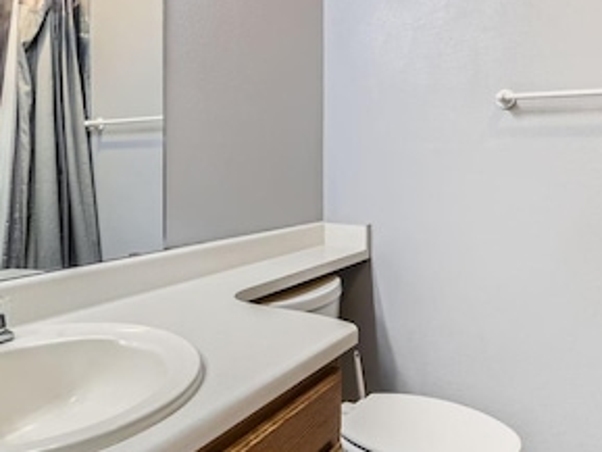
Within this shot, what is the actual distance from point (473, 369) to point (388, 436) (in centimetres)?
50

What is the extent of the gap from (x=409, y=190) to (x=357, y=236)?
0.23 metres

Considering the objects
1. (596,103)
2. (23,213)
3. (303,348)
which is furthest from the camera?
(596,103)

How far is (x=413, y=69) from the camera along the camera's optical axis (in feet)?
5.61

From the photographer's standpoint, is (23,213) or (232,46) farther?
(232,46)

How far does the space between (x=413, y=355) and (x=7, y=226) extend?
127 centimetres

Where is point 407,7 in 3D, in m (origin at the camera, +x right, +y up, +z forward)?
(0.34, 0.70, 1.70)

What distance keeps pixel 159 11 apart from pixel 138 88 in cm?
20

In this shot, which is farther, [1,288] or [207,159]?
[207,159]

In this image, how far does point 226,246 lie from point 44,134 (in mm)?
555

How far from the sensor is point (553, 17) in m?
1.48

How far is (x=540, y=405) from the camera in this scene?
5.31 feet

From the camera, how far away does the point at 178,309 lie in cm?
111

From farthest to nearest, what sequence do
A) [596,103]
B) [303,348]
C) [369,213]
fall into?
[369,213]
[596,103]
[303,348]

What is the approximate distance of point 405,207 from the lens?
1.77 m

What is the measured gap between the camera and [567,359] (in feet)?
5.14

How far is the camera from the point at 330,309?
161 cm

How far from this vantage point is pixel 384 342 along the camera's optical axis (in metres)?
1.86

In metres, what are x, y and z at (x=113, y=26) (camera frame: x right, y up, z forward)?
(-0.42, 0.45, 1.19)

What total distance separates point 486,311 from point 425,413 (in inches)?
15.5

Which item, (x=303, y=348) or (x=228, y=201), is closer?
(x=303, y=348)

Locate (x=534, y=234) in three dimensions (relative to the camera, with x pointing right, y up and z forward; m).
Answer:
(0.66, -0.02, 1.57)

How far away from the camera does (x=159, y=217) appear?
133cm
